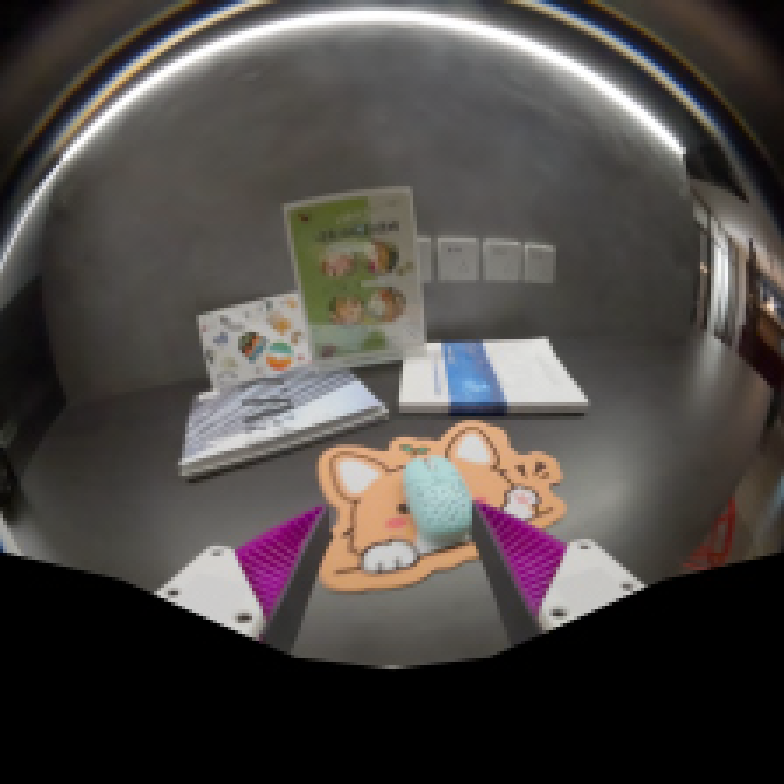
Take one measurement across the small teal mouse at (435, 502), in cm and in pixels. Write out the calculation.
Real span: about 5.1 cm
Opposite edges: (411, 507), (466, 496)
Span in the image = sqrt((466 - 411)^2 + (507 - 496)^2) = 56 px
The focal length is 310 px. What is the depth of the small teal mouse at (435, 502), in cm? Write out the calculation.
Distance = focal length * real span / span in the image = 310 * 5.1 / 56 = 28.2 cm
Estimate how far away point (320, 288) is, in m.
0.493
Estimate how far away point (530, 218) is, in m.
0.543
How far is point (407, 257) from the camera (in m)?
0.487
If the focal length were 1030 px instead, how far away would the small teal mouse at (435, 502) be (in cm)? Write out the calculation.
Distance = focal length * real span / span in the image = 1030 * 5.1 / 56 = 93.8 cm
